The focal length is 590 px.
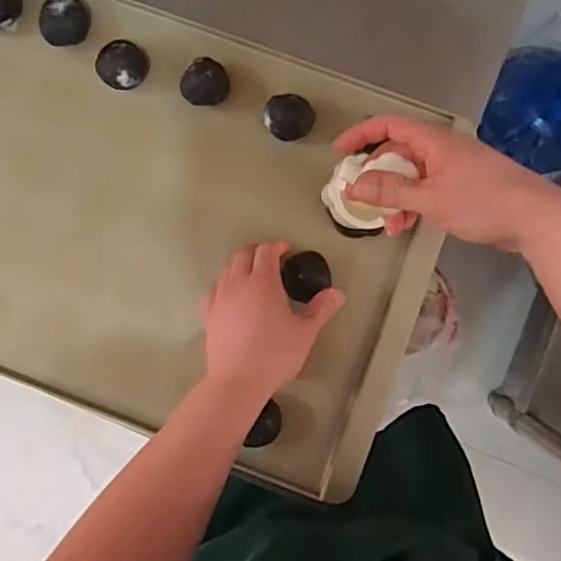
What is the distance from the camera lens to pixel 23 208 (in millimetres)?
554

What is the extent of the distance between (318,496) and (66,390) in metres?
0.264

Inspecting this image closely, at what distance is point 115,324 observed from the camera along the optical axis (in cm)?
59.2

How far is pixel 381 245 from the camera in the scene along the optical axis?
0.583 meters

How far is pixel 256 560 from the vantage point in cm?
51.7

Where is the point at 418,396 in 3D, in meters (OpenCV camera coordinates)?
(0.263, 0.218, 1.172)

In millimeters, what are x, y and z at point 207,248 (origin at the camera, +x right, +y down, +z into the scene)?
(-74, -33, 595)

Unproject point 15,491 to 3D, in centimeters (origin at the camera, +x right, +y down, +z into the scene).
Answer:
(-62.3, 49.0, 144.1)

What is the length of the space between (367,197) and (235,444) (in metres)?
0.199

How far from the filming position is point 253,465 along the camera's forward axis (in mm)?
581

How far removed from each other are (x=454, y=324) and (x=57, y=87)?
0.871 m

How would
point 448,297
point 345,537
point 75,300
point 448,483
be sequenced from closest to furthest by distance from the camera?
1. point 345,537
2. point 75,300
3. point 448,483
4. point 448,297

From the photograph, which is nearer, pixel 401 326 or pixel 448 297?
pixel 401 326

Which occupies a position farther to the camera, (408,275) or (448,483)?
(448,483)

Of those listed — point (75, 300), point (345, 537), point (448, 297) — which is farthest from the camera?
point (448, 297)

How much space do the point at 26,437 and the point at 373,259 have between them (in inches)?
44.41

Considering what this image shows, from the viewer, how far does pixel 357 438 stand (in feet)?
1.913

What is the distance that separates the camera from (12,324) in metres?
0.578

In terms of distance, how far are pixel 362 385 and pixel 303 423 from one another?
0.068 metres

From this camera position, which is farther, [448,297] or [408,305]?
[448,297]

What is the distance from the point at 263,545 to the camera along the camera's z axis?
1.774 feet

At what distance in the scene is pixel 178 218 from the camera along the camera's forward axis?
58.8cm

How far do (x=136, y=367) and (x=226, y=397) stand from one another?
0.616ft
